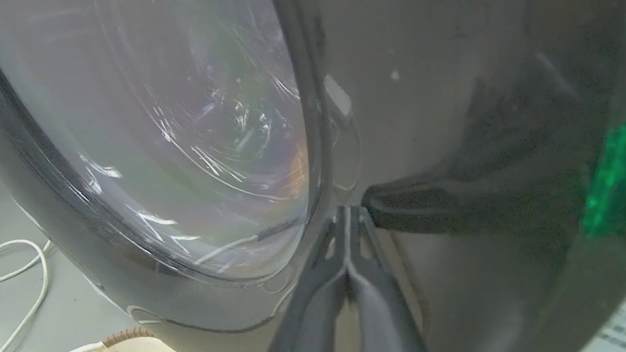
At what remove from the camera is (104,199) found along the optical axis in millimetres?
312

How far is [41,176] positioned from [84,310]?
43.8cm

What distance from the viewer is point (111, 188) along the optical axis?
0.314 metres

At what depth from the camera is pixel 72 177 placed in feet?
1.018

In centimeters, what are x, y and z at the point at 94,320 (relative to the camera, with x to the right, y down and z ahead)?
(-39.0, 25.8, 60.0)

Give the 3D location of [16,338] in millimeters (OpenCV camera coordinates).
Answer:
(-514, 280, 575)

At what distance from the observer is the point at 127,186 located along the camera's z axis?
1.021 ft

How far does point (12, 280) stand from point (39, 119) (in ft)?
1.900

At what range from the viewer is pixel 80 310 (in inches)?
24.26

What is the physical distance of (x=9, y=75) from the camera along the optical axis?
283 mm

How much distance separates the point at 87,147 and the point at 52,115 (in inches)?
1.48

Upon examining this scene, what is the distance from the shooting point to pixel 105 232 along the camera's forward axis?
302 mm

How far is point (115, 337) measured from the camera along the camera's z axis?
0.411 m

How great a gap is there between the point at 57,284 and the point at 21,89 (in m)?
0.534

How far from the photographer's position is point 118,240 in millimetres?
299

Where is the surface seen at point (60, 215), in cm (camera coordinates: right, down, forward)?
(-22.3, 3.5, 30.6)
